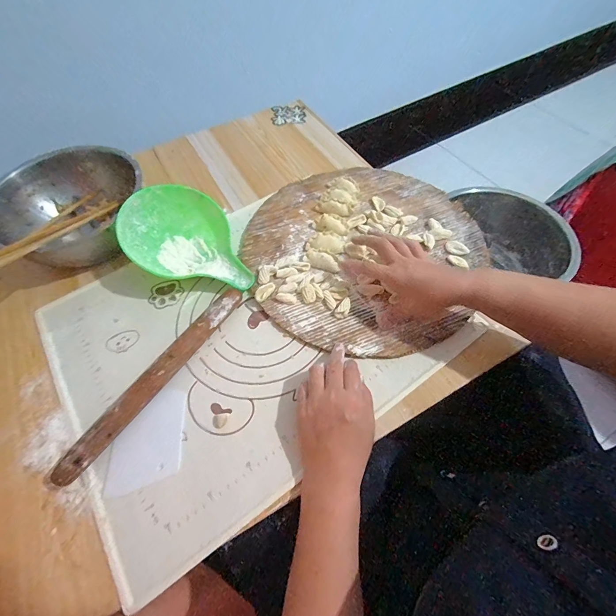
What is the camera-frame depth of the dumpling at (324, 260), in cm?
46.9
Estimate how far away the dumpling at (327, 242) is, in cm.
48.2
